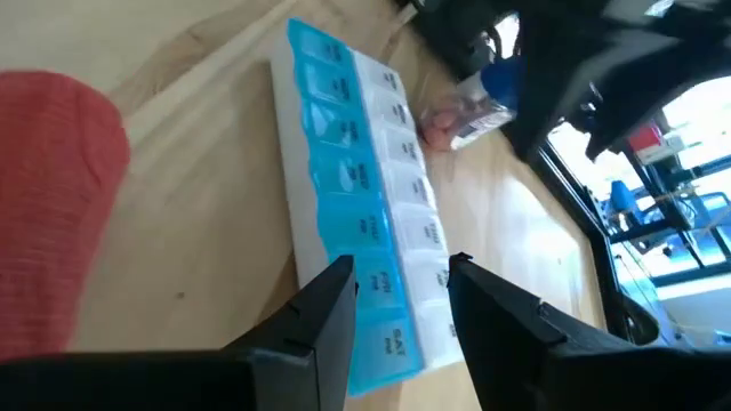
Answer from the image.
> If the small bottle seen at <478, 107> and the red roll seen at <64, 147> were swept rightward together in the camera's view, which of the red roll seen at <64, 147> or the small bottle seen at <478, 107> would be at the back, liable to be bumped from behind?
the red roll
> In the camera image, which way should you not move to go from the red roll seen at <64, 147> toward the small bottle seen at <478, 107>, left or right?
left
> If they were matching objects, which would take up more pixels in this wrist-camera shot, the red roll seen at <64, 147> or the small bottle seen at <478, 107>?
the red roll
